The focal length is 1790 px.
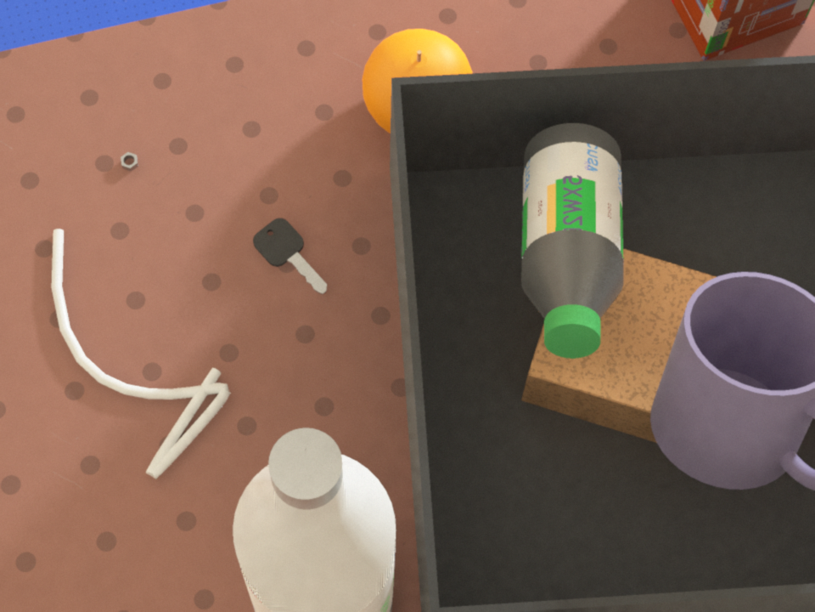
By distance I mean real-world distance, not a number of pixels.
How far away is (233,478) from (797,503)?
0.33m

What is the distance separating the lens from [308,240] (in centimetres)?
108.5

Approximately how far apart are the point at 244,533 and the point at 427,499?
0.405 ft

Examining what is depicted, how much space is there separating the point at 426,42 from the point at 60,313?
27.0cm

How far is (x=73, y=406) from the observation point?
3.431 feet

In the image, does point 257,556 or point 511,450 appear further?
point 511,450

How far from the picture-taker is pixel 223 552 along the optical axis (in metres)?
1.02

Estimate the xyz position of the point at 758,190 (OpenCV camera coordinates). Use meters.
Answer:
(0.216, -0.071, 1.098)

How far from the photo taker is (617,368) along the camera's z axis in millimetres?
1005

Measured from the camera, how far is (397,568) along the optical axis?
1.02 m

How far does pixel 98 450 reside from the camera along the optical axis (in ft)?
3.40

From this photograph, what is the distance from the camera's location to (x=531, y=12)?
1.14 meters

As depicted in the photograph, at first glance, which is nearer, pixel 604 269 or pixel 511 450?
pixel 604 269

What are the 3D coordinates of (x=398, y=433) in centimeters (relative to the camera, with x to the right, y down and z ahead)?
(-0.5, 7.5, 104.3)

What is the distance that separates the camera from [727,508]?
1028mm

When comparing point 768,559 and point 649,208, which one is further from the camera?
point 649,208

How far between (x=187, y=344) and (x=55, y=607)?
170 mm
